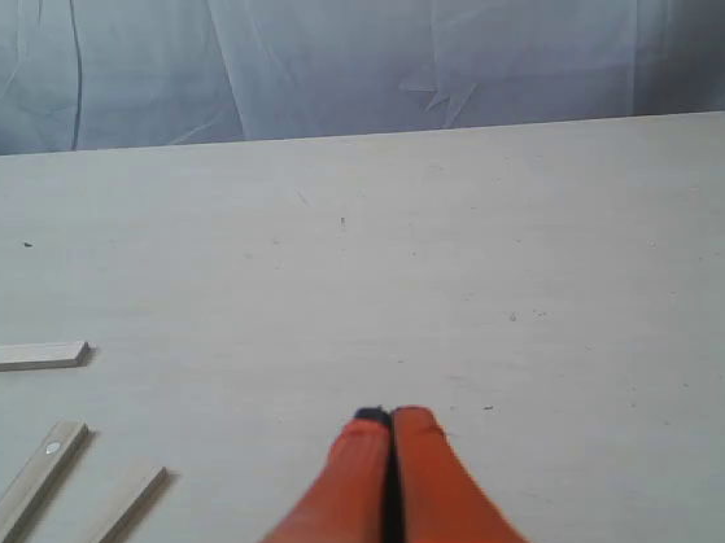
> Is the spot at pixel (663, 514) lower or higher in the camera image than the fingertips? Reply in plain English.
In the camera image, the spot at pixel (663, 514) appears lower than the fingertips.
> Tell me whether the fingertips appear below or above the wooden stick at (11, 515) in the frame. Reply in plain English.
The fingertips appear above the wooden stick at (11, 515) in the frame.
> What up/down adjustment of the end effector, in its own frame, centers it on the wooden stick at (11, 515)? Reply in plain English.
Move 14.8 cm down.
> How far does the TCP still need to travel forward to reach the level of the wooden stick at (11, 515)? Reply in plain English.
Approximately 16.1 cm.
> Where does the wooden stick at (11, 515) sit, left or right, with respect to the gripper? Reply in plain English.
Left, no doubt.
